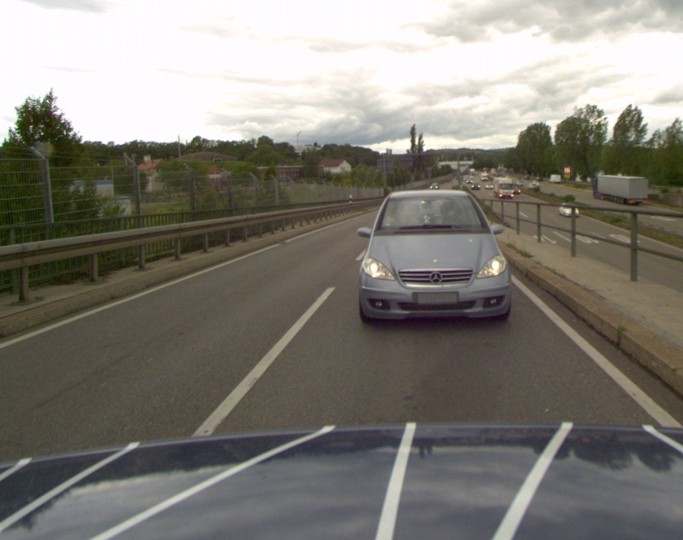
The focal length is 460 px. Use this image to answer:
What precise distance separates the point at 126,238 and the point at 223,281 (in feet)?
8.55

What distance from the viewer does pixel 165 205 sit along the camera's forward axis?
12111mm

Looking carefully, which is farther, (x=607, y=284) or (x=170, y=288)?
(x=170, y=288)

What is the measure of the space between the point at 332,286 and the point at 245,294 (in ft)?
4.81

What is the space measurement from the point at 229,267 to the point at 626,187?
219ft

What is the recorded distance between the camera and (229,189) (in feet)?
51.7

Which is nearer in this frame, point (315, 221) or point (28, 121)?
point (28, 121)

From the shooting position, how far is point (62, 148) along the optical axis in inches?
467

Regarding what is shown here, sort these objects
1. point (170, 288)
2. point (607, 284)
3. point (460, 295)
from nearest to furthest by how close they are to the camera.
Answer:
point (460, 295), point (607, 284), point (170, 288)

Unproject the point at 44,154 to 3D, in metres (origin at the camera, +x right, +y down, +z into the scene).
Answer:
(-6.88, -2.83, 11.83)

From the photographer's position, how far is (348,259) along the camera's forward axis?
1186cm

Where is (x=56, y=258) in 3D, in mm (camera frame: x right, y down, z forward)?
(-4057, -248, 7536)

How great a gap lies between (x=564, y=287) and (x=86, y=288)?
7586 mm

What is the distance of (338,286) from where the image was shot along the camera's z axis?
860 centimetres

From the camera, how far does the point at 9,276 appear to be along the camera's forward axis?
6700mm

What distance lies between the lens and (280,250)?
14383 mm

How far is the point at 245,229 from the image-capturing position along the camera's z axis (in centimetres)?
1442

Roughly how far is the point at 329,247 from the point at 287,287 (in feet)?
19.6

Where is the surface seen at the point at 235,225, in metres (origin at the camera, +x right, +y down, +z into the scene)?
(-2.89, -1.34, 13.67)

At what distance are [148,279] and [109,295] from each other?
1.26 meters

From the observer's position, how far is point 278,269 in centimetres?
1078

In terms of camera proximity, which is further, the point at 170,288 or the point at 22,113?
the point at 22,113

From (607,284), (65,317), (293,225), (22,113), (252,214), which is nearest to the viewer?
(607,284)
